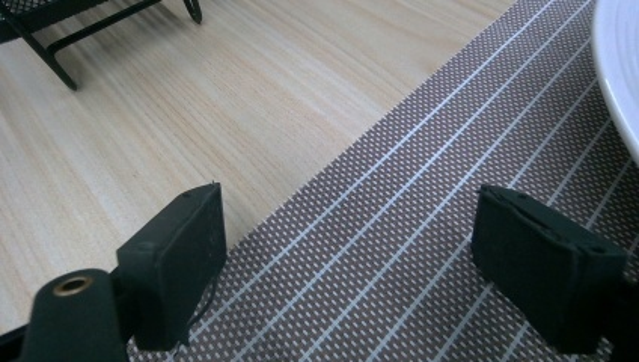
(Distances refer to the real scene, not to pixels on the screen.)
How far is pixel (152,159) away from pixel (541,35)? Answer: 17.8 centimeters
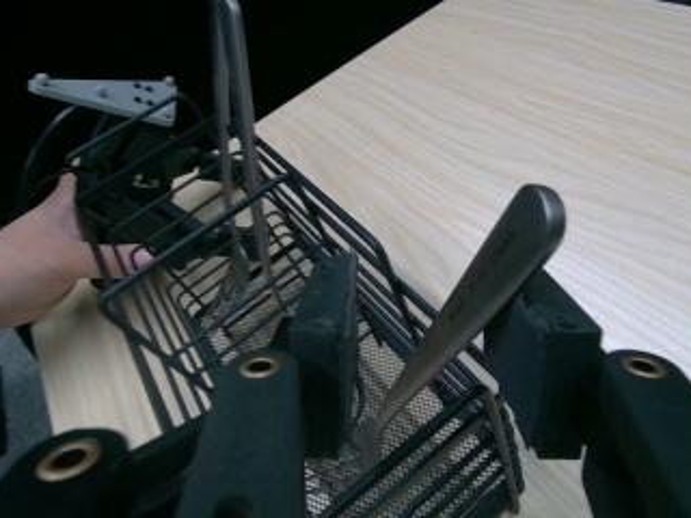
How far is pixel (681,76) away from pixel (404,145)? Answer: 21.7 centimeters
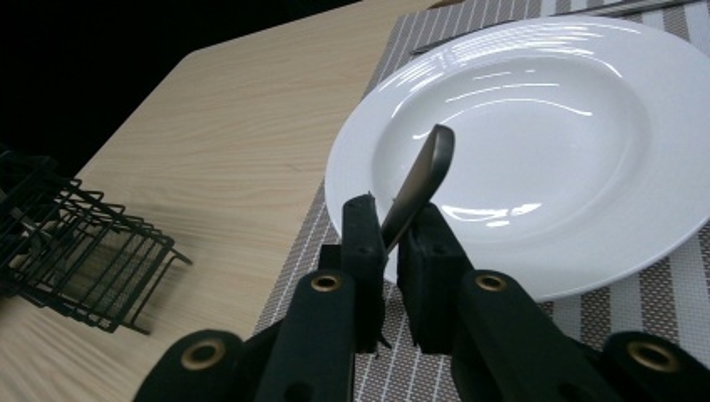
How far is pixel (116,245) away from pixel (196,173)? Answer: 11.3 centimeters
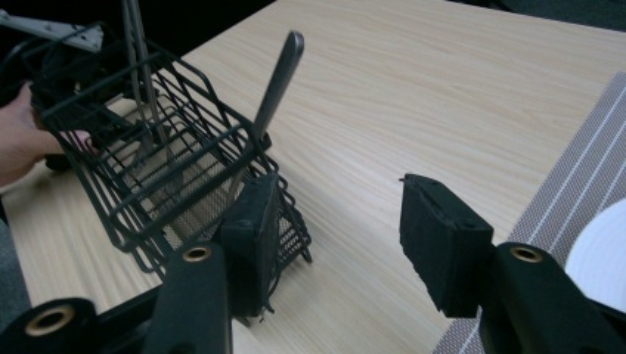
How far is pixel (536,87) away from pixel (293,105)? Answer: 25.3 centimeters
